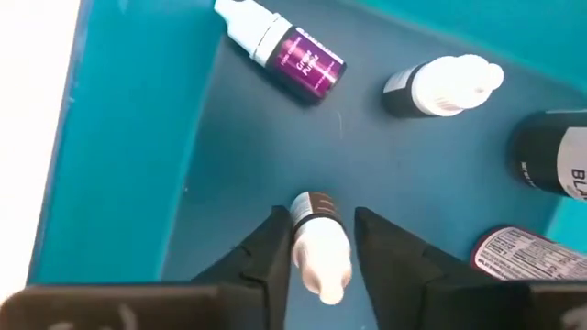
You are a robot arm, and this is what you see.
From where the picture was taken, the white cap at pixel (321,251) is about 7.9 centimeters away.
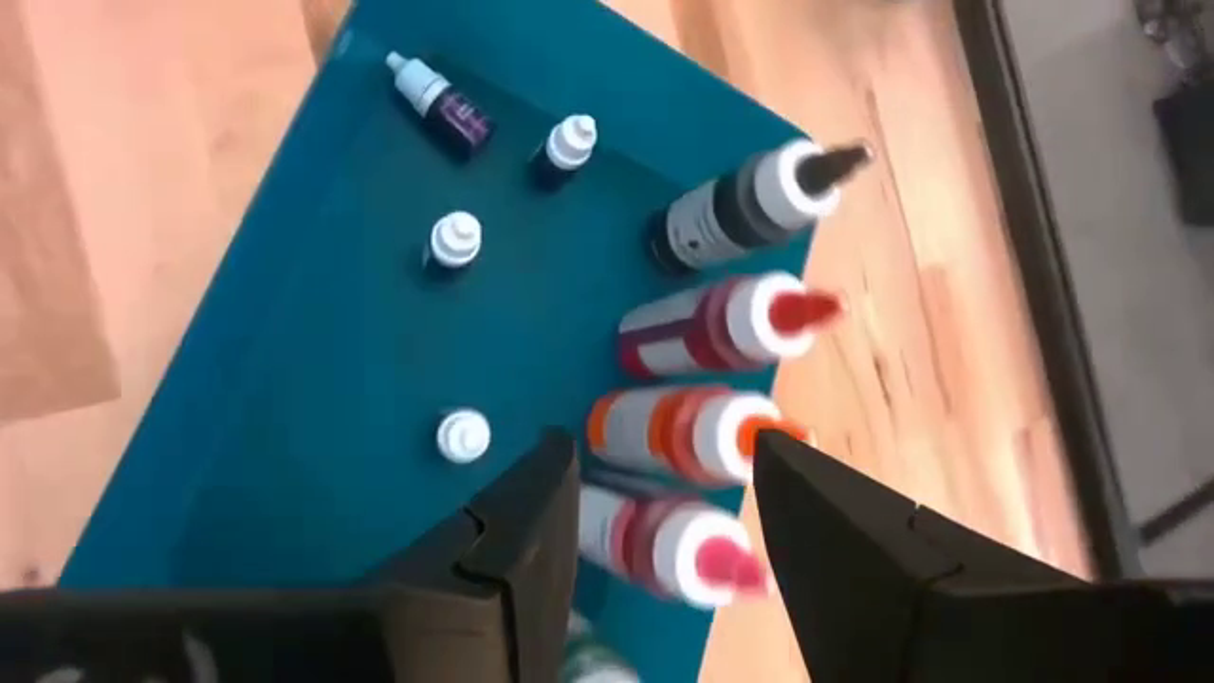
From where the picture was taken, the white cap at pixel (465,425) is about 23.6 centimeters away.
